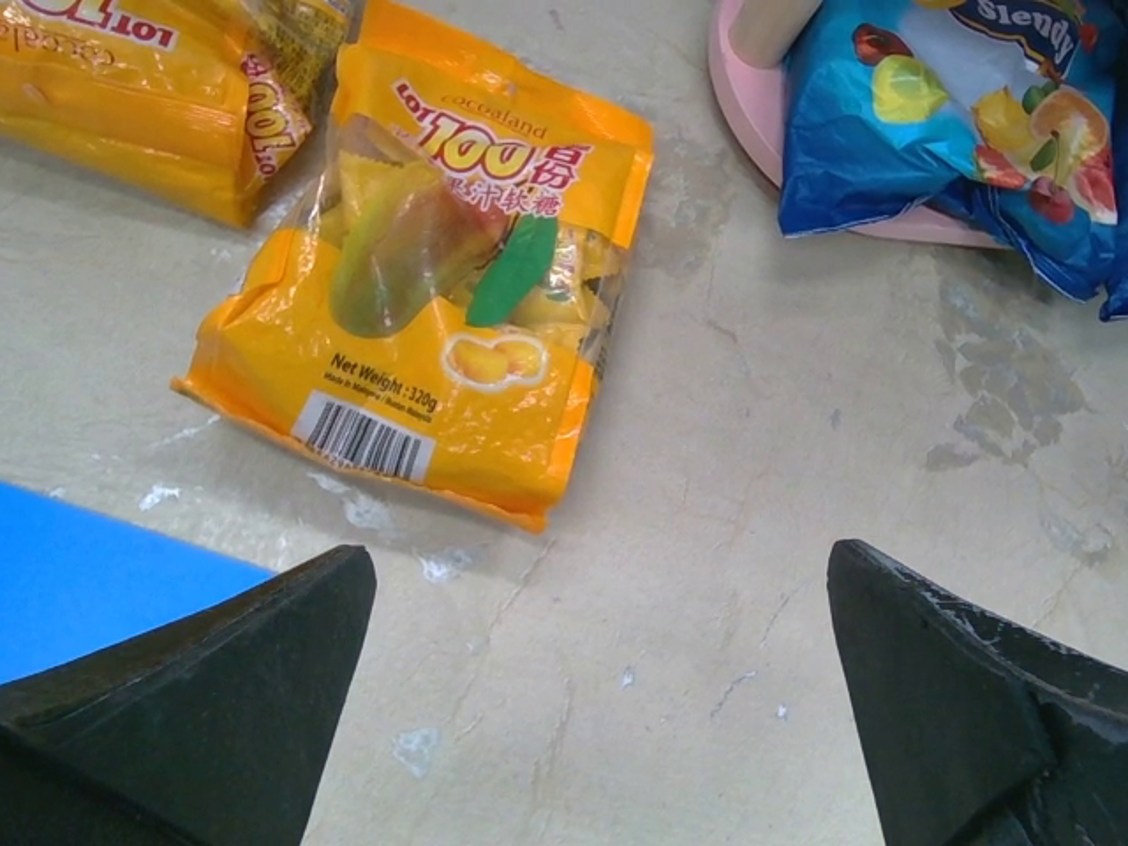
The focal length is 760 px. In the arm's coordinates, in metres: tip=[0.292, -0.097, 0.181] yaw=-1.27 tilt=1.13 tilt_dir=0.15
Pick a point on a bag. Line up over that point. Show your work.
Bag: at (402, 344)
Spot straight below the gripper: (496, 602)
Gap right in the image ≈ -0.043 m
Gap up in the image ≈ 0.079 m
Image right, in the arm's axes = (cos(yaw), sin(yaw)) = (cos(-1.27), sin(-1.27)) = (0.296, -0.955)
Image up, in the arm's axes = (-sin(yaw), cos(yaw)) = (0.955, 0.296)
Move = gap right × image right + gap up × image up = -0.043 × (0.296, -0.955) + 0.079 × (0.955, 0.296) = (0.063, 0.064) m
New position = tip + move = (0.292, -0.097) + (0.063, 0.064) = (0.355, -0.033) m
Distance to move = √(0.063² + 0.064²) = 0.090 m
Lined up before the move (within 0.02 m)? 0.090 ≥ 0.02, so no
